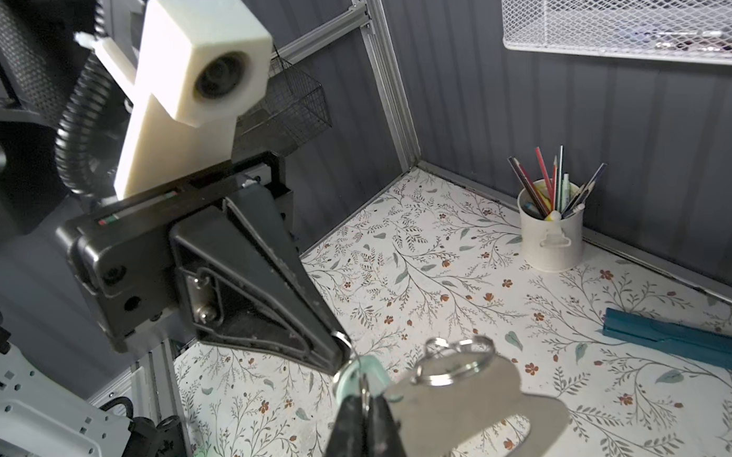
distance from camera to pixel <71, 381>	73.1 centimeters
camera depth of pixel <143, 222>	13.6 centimeters
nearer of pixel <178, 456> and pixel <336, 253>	pixel <178, 456>
